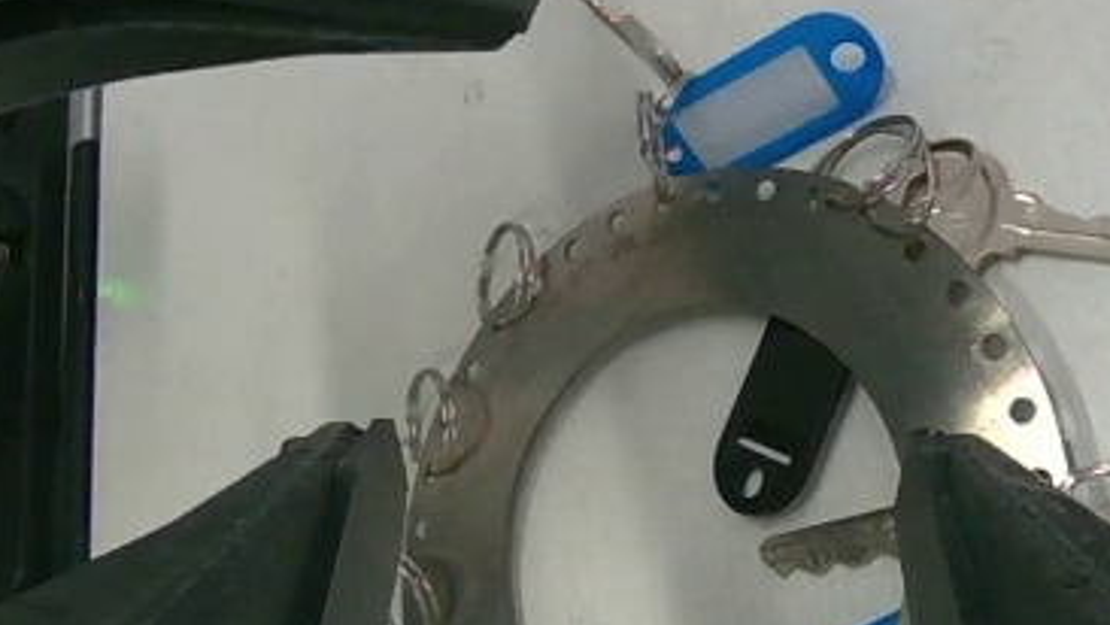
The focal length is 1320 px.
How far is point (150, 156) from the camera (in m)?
0.373
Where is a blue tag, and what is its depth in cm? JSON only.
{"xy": [793, 86], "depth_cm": 25.1}
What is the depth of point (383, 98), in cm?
32.5
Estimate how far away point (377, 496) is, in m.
0.141
